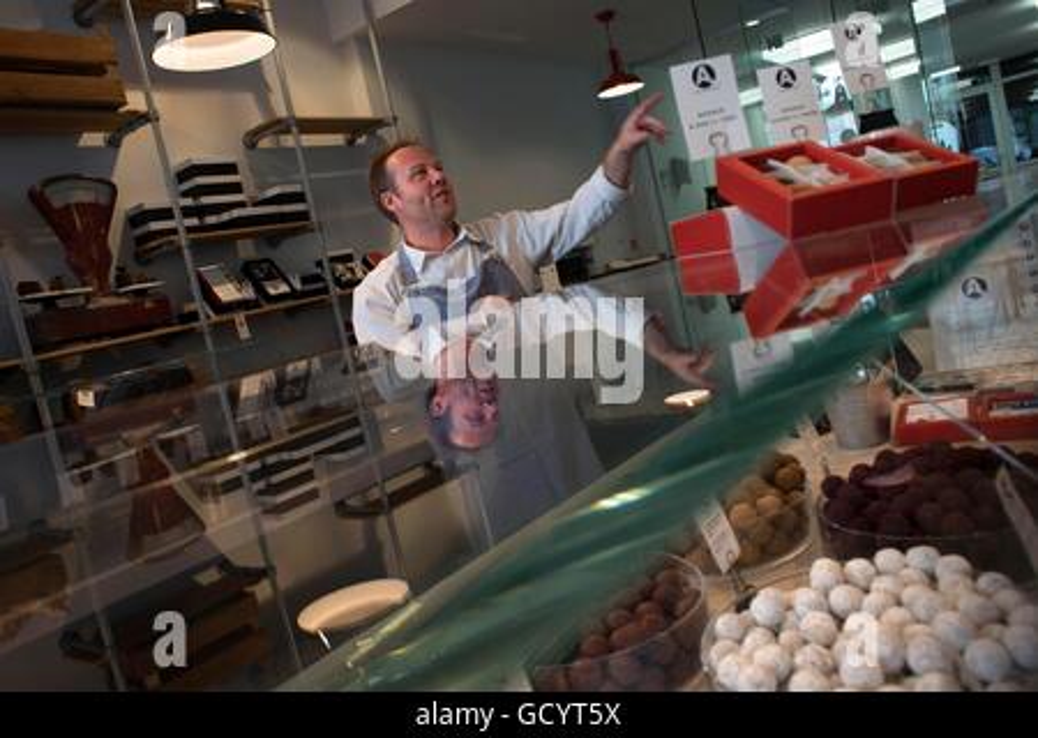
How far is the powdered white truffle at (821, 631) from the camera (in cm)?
62.3
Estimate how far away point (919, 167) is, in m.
1.113
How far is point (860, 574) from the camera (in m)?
0.702
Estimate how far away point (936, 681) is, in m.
0.508
